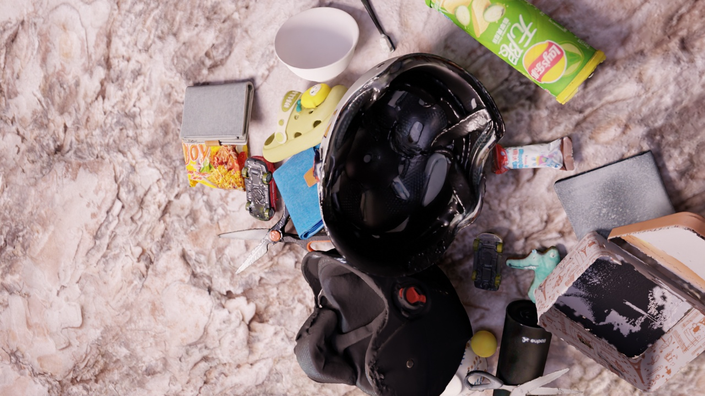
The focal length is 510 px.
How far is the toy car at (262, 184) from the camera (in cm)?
86.3
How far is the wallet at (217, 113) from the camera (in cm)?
84.1
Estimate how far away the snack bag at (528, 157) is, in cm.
66.8
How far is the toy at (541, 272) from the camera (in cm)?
71.9
